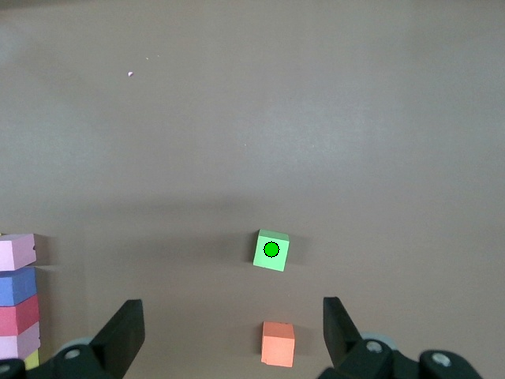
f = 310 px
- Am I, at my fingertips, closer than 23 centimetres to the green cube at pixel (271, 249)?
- No.
